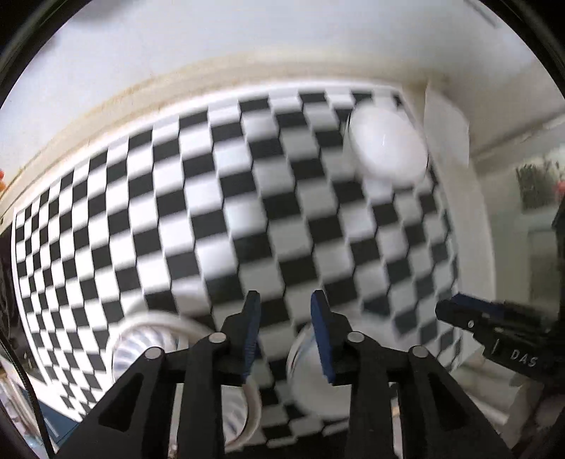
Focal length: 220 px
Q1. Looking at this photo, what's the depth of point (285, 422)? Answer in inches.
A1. 8.3

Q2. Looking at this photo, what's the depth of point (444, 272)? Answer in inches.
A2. 10.1

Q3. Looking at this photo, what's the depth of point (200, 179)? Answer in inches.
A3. 8.9

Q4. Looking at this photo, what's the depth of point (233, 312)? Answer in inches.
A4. 8.7

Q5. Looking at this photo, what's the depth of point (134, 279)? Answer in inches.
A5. 8.2

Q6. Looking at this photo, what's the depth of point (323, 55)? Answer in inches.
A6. 9.0

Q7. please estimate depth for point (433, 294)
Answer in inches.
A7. 9.9

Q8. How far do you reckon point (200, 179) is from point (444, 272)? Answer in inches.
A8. 13.8

